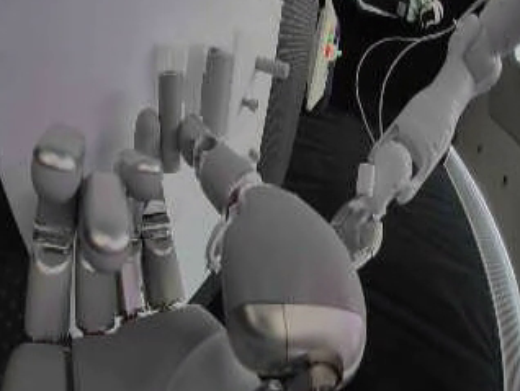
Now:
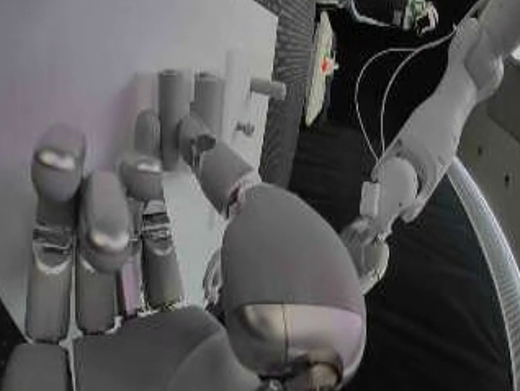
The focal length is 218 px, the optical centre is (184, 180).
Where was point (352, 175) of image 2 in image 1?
[350, 161]
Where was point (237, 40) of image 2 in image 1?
[243, 21]
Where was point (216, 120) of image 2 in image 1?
[224, 96]
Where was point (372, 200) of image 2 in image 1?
[368, 180]
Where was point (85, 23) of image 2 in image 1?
[103, 1]
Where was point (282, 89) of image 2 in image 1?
[284, 68]
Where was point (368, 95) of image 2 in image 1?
[368, 81]
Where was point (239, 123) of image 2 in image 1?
[244, 99]
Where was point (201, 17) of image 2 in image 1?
out of view
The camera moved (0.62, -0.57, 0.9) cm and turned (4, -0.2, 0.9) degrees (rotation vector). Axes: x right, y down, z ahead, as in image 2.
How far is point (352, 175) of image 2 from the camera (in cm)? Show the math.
In image 1: (350, 161)
Lens distortion: too large to triangulate
Depth ≈ 145.3 cm
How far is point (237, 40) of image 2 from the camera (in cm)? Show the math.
In image 1: (243, 21)
Lens distortion: too large to triangulate
Depth ≈ 20.8 cm
